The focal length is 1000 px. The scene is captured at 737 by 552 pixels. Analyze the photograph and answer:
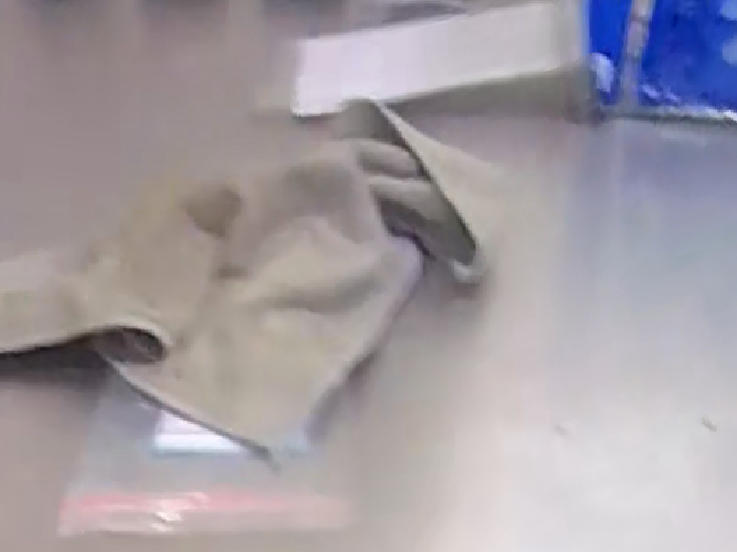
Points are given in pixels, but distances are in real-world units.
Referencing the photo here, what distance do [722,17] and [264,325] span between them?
1.177ft

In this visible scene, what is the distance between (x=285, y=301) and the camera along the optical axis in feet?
1.419

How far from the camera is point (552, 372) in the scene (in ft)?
1.473

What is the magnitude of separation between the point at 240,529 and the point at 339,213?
16.0 cm

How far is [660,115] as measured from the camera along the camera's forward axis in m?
0.632

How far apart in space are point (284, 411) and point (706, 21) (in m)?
0.375

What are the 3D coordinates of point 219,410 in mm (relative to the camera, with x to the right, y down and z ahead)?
(-59, 53, 399)

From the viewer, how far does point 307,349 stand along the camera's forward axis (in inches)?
15.94

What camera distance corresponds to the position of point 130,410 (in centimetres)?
40.4

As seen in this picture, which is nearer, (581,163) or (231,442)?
(231,442)

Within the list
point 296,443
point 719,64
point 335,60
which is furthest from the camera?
point 335,60

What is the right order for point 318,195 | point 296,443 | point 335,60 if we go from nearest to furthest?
1. point 296,443
2. point 318,195
3. point 335,60

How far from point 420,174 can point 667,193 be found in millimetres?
240

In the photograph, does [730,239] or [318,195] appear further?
[730,239]

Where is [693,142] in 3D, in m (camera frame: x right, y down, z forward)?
(0.207, -0.085, 0.634)

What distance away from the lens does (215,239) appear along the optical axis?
0.488 metres

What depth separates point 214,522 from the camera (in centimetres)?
35.2

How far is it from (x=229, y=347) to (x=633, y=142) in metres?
0.349

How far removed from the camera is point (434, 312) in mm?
459

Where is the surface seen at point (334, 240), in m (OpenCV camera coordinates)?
(-0.015, -0.016, 0.455)

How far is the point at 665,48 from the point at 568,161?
9.0 cm

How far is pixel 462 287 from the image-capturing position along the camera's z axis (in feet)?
1.527

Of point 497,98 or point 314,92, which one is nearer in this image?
point 497,98
